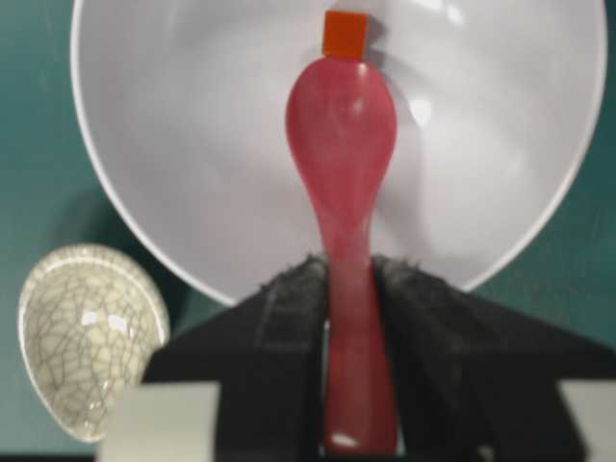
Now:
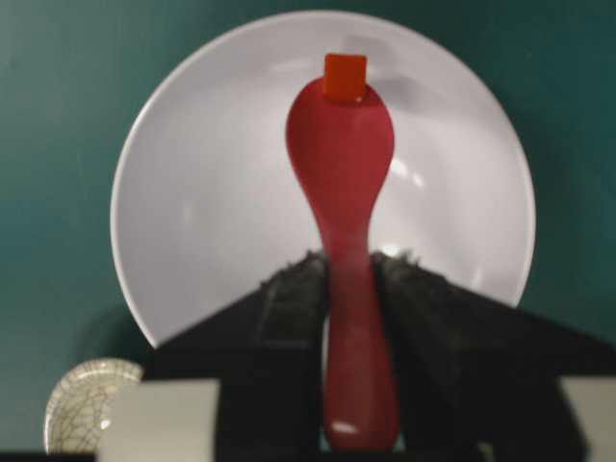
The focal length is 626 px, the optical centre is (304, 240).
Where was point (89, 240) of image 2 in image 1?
[60, 107]
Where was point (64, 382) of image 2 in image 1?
[38, 272]
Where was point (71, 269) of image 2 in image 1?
[41, 143]
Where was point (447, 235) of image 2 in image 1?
[489, 97]
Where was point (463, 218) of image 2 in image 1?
[511, 75]
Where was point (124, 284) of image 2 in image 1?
[91, 150]
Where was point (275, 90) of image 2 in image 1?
out of view
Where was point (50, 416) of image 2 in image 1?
[24, 309]
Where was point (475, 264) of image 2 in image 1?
[525, 130]
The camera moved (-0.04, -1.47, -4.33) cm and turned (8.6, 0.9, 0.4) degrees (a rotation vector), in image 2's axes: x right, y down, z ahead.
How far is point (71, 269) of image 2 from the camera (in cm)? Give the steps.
Same point in image 1: (41, 143)
Lens distortion: small
With the camera's turn undone = (41, 143) rotated by (-8.6, -0.9, -0.4) degrees = (32, 239)
Disparity in x = 32 - 71 = -39 px
Pixels from centre = 32 - 304 = -272 px
Depth = (focal length * move right - pixels from centre * move ahead) / disparity = (626 * (-0.04) - (-272) * (-4.33)) / (-39) = (-25.04 - 1177.76) / (-39) = -1202.8 / (-39) = 30.8 cm
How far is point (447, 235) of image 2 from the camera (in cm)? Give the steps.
Same point in image 1: (489, 97)
Lens distortion: small
With the camera's turn undone = (489, 97) rotated by (-8.6, -0.9, -0.4) degrees = (474, 192)
Disparity in y = 192 - 235 = -43 px
Pixels from centre = 192 - 240 = -48 px
Depth = (focal length * move down - pixels from centre * move ahead) / disparity = (626 * (-1.47) - (-48) * (-4.33)) / (-43) = (-920.22 - 207.84) / (-43) = -1128.06 / (-43) = 26.2 cm
